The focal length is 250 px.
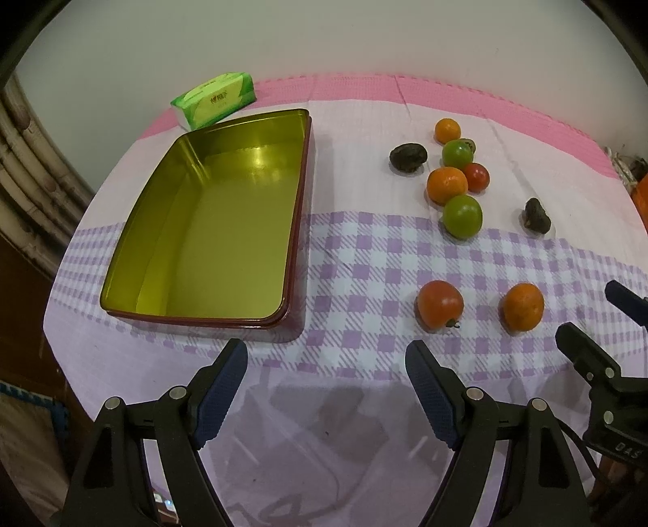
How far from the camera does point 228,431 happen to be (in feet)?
0.47

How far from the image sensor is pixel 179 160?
0.25 meters

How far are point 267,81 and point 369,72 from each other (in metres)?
0.22

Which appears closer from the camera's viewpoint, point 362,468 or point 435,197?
point 362,468

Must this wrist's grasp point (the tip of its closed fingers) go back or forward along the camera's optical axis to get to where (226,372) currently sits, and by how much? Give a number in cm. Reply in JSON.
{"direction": "back", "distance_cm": 4.5}

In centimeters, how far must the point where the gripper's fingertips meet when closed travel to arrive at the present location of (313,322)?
4.5

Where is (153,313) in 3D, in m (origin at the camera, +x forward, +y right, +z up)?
(0.190, -0.158, -0.036)

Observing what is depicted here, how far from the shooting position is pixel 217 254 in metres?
0.21

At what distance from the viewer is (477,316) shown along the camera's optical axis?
16.3 centimetres

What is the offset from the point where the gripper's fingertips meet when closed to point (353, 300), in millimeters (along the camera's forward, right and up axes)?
(49, 21, 15)

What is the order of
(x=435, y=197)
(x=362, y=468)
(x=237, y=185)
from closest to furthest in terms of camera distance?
(x=362, y=468) < (x=435, y=197) < (x=237, y=185)

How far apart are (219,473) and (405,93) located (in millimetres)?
544

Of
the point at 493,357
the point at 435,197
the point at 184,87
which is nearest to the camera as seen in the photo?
the point at 493,357

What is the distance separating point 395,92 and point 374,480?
1.647ft

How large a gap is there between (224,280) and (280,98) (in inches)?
13.71

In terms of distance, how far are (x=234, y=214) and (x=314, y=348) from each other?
15.0 cm

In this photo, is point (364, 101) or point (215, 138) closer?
point (215, 138)

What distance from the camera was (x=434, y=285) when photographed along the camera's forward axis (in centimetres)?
15.5

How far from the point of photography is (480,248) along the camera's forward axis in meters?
0.19

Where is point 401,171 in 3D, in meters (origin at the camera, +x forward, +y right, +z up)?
(0.236, 0.080, 0.107)

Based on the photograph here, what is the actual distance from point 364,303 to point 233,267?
0.11 metres

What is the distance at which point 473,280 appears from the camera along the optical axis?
17.5 centimetres

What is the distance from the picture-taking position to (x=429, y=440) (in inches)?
5.05

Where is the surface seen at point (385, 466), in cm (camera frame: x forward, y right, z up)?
(12.4, 4.0, -12.7)

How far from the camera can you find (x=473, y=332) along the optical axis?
0.16 m

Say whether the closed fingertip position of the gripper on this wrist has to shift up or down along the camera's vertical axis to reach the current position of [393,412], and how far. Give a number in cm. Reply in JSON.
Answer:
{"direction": "down", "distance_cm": 5.7}

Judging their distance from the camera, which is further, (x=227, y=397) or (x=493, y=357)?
(x=493, y=357)
